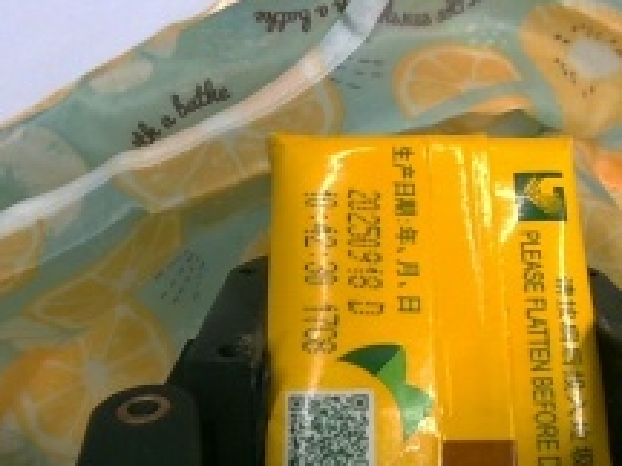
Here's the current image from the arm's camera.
Query: Say how far the bag at [38, 309] is from the spot at [442, 44]. Use inches. No need to be exact.
Result: 5
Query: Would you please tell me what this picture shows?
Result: It shows a yellow carton with a printed date and a QR code between dark gripper parts, with a green, citrus-patterned material behind it.
Query: Can you tell how far the yellow drink carton at [439, 352] is from the camera? Use inches. No need to be exact.
Result: 3
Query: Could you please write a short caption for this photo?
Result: A yellow carton with printed text in front of fruit-patterned material.
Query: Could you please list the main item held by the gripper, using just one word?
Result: Carton
